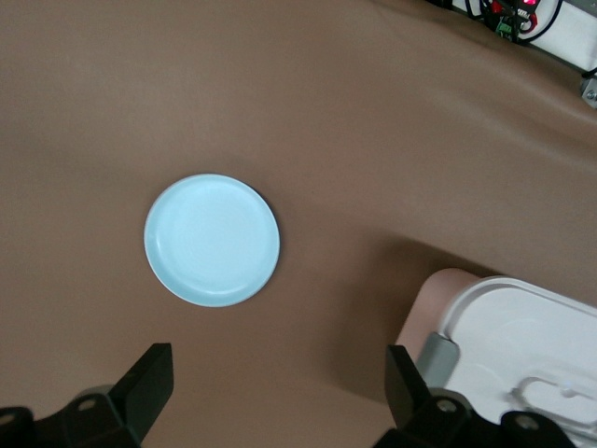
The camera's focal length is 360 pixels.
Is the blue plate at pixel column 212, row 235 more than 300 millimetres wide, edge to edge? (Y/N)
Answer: N.
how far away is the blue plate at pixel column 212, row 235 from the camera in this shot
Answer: 51.2 centimetres.
